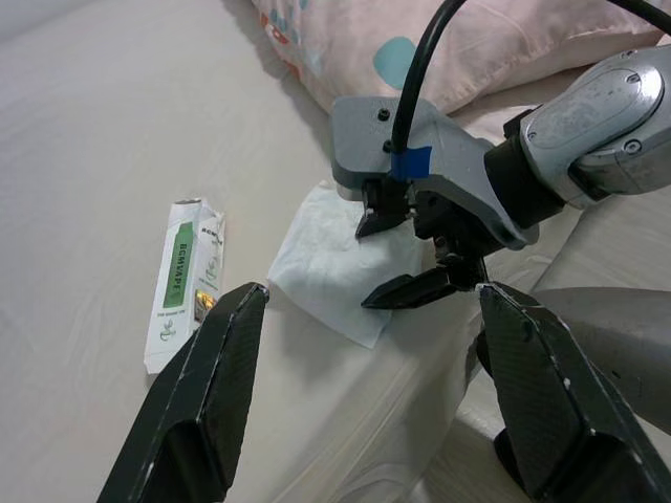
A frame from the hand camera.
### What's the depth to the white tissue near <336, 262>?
32.0 centimetres

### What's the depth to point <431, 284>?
25.6 centimetres

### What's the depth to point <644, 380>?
28.5 centimetres

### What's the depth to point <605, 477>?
6.6 centimetres

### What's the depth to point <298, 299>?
31.1 centimetres

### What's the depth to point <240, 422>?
8.7 centimetres

